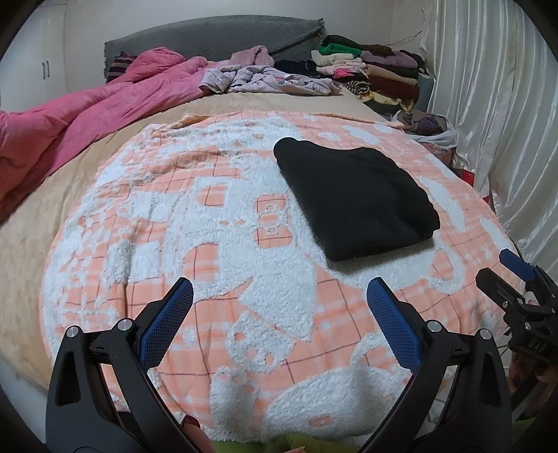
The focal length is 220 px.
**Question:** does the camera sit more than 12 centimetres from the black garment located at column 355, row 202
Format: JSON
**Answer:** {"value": true}

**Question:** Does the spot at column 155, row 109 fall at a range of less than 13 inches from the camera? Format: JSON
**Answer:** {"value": false}

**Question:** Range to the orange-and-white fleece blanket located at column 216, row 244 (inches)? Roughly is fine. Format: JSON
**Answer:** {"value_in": 10}

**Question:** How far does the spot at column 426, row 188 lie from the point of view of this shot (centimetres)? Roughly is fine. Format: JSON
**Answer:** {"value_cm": 39}

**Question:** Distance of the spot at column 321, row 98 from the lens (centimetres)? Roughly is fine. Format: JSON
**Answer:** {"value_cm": 89}

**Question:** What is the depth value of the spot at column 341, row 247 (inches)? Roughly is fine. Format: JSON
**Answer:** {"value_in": 9}

